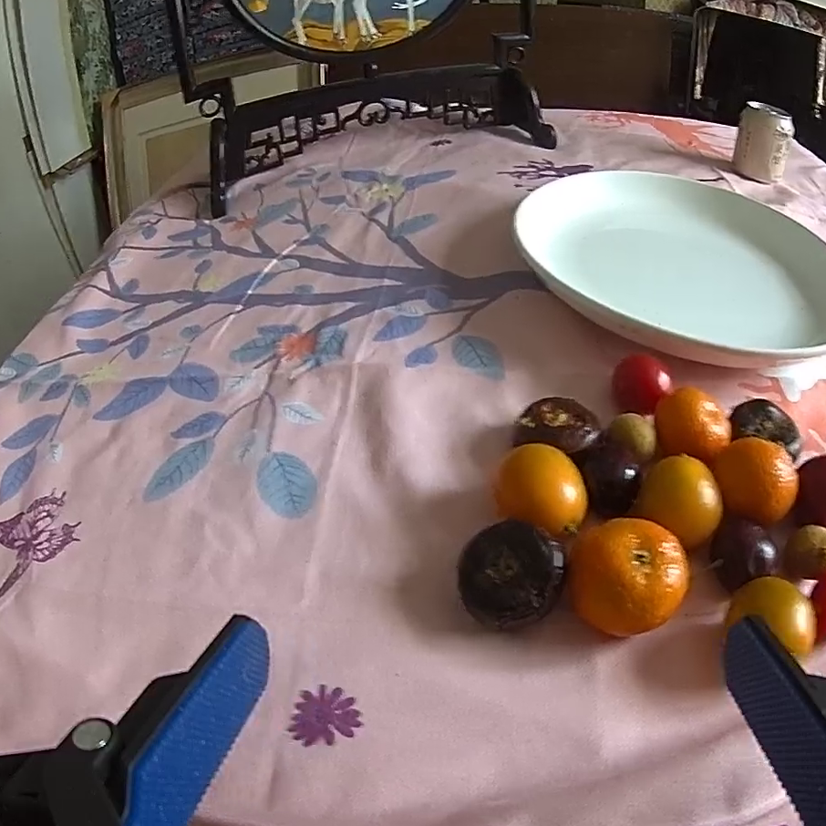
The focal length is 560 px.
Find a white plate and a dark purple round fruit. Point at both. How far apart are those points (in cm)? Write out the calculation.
White plate: pixel (687, 268), depth: about 37.4 cm
Dark purple round fruit: pixel (511, 569), depth: about 20.0 cm
Difference in the image plane: about 22.3 cm
Depth difference = 37.4 - 20.0 = 17.4 cm
Straight-line distance = sqrt(difference in the image plane^2 + depth difference^2) = sqrt(22.3^2 + 17.4^2) = 28.3 cm
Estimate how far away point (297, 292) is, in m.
0.363
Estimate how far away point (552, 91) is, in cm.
109.3
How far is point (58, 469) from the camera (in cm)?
25.3
